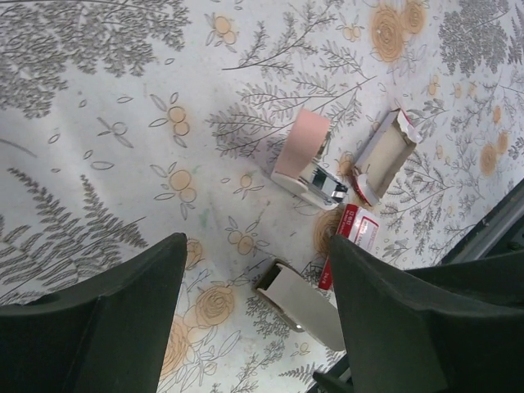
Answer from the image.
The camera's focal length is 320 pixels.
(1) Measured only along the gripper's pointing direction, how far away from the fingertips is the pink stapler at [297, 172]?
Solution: Moving straight along its axis, the tool tip reaches the level of the pink stapler at [297, 172] after 4.6 centimetres.
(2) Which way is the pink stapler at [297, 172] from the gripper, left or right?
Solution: To center on the pink stapler at [297, 172], the arm must translate right.
